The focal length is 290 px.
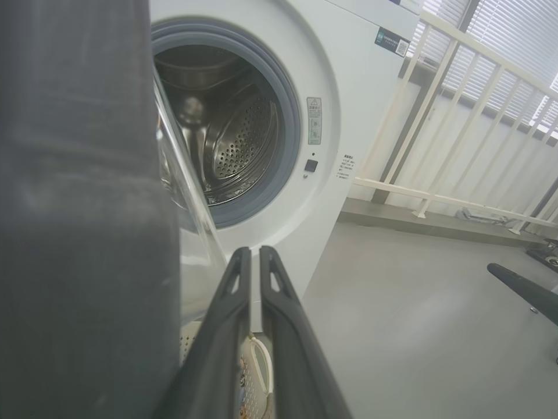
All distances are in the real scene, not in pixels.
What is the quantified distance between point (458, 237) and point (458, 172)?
369mm

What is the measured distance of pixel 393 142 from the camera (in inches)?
61.14

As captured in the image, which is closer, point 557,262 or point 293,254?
point 293,254

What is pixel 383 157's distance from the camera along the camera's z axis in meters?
1.595

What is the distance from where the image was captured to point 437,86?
1375 millimetres

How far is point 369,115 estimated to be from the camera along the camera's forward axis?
0.507 metres

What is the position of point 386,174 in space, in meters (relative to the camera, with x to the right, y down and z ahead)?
(0.592, -0.197, 1.643)

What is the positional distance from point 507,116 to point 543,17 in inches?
21.95

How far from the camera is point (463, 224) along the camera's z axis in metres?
1.755

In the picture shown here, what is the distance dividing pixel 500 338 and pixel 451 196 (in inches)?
34.33

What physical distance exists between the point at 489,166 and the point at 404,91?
693 millimetres

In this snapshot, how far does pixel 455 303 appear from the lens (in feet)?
3.756

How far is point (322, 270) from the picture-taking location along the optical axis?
3.556ft

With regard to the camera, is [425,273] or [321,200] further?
[425,273]

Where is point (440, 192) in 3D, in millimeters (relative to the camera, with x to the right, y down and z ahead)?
(904, -94, 1670)

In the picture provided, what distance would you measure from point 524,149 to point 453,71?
68.7 centimetres

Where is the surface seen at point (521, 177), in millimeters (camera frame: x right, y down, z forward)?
(1414, -189, 1728)

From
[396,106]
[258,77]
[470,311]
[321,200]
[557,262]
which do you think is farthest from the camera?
[557,262]

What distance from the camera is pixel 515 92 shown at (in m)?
1.447

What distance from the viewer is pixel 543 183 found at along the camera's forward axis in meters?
1.783

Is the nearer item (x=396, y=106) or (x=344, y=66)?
(x=344, y=66)

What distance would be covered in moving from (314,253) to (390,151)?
115.3 centimetres

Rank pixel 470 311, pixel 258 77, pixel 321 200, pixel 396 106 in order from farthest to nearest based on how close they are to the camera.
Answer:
1. pixel 396 106
2. pixel 470 311
3. pixel 321 200
4. pixel 258 77
